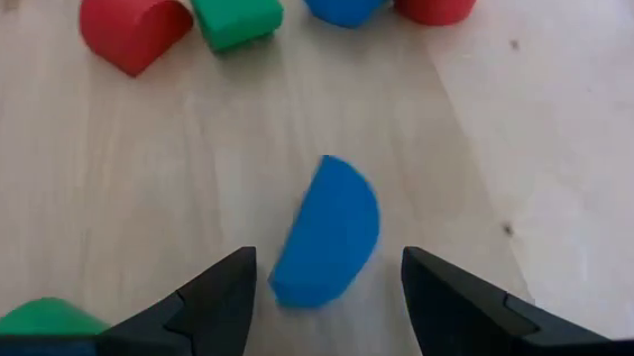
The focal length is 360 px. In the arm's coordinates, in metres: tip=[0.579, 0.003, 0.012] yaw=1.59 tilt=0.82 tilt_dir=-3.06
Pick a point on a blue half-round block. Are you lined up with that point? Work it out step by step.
Blue half-round block: pixel (313, 258)
Spot straight below the gripper: (330, 259)
Offset right in the picture ≈ -0.005 m
Offset up in the picture ≈ -0.002 m
Picture right, in the arm's axes = (cos(yaw), sin(yaw)) = (cos(1.59), sin(1.59)) = (-0.019, 1.000)
Picture up, in the arm's axes = (-sin(yaw), cos(yaw)) = (-1.000, -0.019)
Move = offset right × picture right + offset up × picture up = -0.005 × (-0.019, 1.000) + (-0.002) × (-1.000, -0.019) = (0.002, -0.005) m
Target = tip + move = (0.579, 0.003) + (0.002, -0.005) = (0.581, -0.002) m
Distance to move = √(0.002² + (-0.005)²) = 0.005 m
Lined up (within 0.02 m)? 0.005 < 0.02, so yes
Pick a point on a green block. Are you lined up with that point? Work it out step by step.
Green block: pixel (239, 16)
Spot straight below the gripper: (330, 259)
Offset right in the picture ≈ -0.031 m
Offset up in the picture ≈ 0.090 m
Picture right, in the arm's axes = (cos(yaw), sin(yaw)) = (cos(1.59), sin(1.59)) = (-0.019, 1.000)
Picture up, in the arm's axes = (-sin(yaw), cos(yaw)) = (-1.000, -0.019)
Move = offset right × picture right + offset up × picture up = -0.031 × (-0.019, 1.000) + 0.090 × (-1.000, -0.019) = (-0.089, -0.033) m
Target = tip + move = (0.579, 0.003) + (-0.089, -0.033) = (0.490, -0.030) m
Distance to move = √((-0.089)² + (-0.033)²) = 0.095 m
Lined up (within 0.02 m)? 0.095 ≥ 0.02, so no
